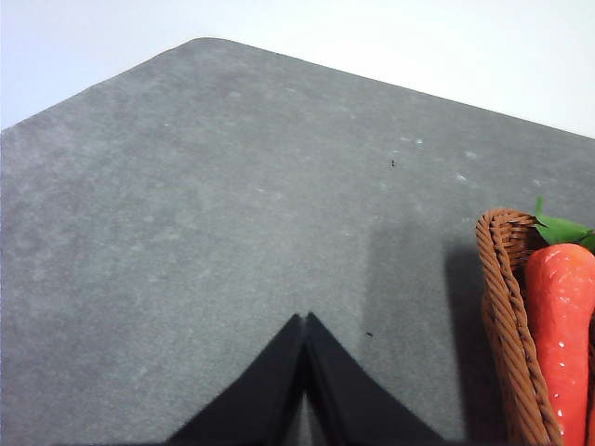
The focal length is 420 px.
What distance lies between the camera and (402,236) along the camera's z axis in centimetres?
37.4

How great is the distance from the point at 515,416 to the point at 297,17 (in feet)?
2.219

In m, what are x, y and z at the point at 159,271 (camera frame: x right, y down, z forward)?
(-0.101, 0.033, 0.285)

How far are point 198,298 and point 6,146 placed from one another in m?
0.239

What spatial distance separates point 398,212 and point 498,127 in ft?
1.144

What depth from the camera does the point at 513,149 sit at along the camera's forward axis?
59.1 centimetres

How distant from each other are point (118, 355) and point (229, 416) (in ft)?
0.605

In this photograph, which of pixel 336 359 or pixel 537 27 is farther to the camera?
pixel 537 27

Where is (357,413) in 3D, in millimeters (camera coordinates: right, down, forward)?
(9, 34, 76)

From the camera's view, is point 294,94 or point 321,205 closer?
point 321,205

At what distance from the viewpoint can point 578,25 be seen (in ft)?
2.047

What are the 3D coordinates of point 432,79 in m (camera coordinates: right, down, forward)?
(0.206, -0.239, 0.708)

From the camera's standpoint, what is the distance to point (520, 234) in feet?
0.993

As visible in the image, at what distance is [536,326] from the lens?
25.1 cm

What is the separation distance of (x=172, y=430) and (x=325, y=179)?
0.902 feet

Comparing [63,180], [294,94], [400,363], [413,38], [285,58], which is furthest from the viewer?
[285,58]

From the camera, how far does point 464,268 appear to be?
0.355 metres

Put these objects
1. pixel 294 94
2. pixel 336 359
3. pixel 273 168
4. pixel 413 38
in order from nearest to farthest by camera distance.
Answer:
pixel 336 359 < pixel 273 168 < pixel 294 94 < pixel 413 38

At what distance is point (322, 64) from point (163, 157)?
1.407 feet

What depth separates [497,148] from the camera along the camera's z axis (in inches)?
22.97

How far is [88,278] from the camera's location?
0.269 m

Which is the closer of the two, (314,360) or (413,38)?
(314,360)

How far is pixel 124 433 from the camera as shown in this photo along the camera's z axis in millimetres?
201
